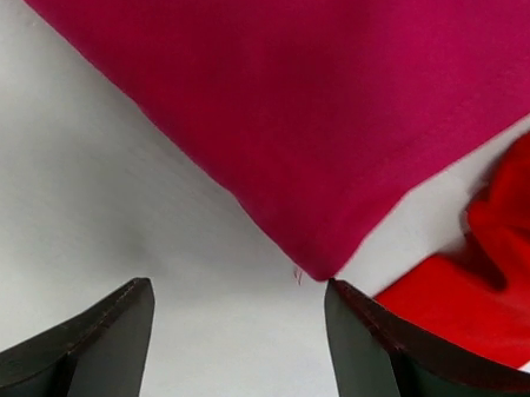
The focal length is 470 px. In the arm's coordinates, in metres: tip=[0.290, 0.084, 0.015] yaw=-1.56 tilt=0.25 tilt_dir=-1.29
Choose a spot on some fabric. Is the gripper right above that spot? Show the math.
Fabric: pixel (529, 280)
Going straight down, the gripper lands at: (226, 255)
Error right in the image ≈ 0.117 m
Error up in the image ≈ -0.026 m
Image right, in the arm's axes = (cos(yaw), sin(yaw)) = (cos(-1.56), sin(-1.56)) = (0.011, -1.000)
Image up, in the arm's axes = (-sin(yaw), cos(yaw)) = (1.000, 0.011)
Move = error right · image right + error up · image up = 0.117 · (0.011, -1.000) + (-0.026) · (1.000, 0.011) = (-0.025, -0.117) m
Target = tip + move = (0.290, 0.084) + (-0.025, -0.117) = (0.265, -0.033) m
Length of the move = √((-0.025)² + (-0.117)²) = 0.120 m
Lined up (within 0.02 m)? 0.120 ≥ 0.02, so no
